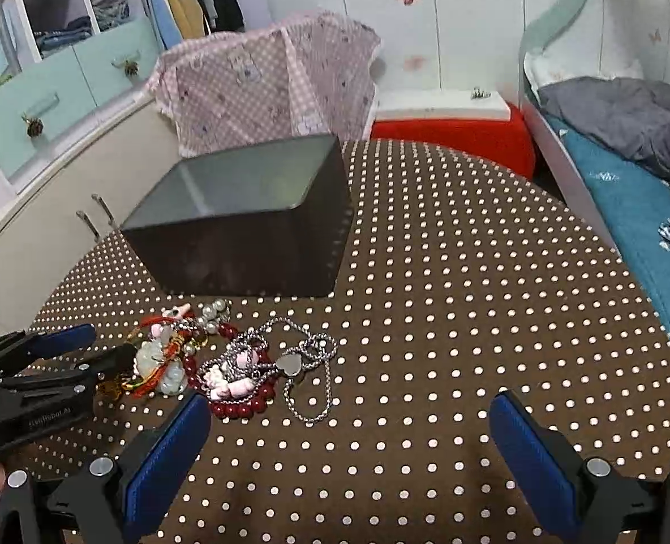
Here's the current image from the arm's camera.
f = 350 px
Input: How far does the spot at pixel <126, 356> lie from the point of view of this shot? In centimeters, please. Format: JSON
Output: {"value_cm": 20.0}
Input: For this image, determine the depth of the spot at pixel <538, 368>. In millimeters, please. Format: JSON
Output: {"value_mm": 153}
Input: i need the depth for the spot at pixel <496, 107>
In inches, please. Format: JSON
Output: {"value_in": 46.3}
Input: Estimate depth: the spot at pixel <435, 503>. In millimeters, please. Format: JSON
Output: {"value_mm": 120}
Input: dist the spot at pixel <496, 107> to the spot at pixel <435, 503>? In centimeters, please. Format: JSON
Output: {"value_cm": 142.9}
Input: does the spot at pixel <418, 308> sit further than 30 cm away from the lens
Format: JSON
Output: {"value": false}
